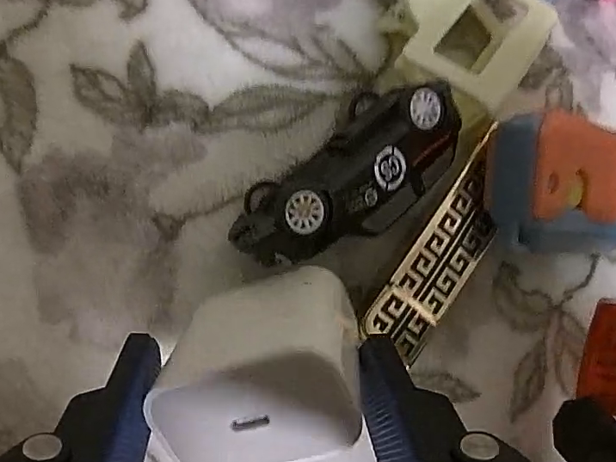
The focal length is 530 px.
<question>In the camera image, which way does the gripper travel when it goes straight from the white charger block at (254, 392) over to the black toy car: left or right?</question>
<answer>Right</answer>
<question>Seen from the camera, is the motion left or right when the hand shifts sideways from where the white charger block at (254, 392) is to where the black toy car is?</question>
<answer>Right</answer>
